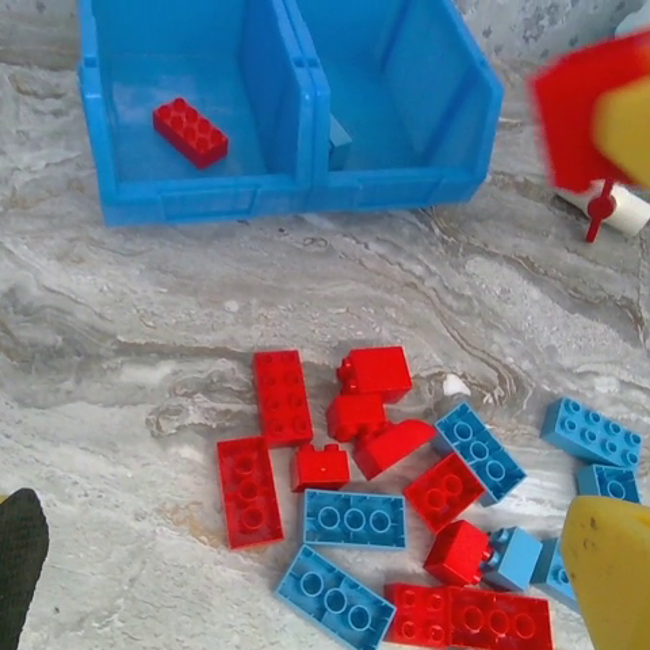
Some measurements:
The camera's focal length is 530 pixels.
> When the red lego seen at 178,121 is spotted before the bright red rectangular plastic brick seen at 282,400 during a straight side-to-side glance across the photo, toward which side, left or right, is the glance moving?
right
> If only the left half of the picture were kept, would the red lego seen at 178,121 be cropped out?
no
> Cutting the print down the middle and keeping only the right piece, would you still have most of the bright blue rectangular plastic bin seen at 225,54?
no
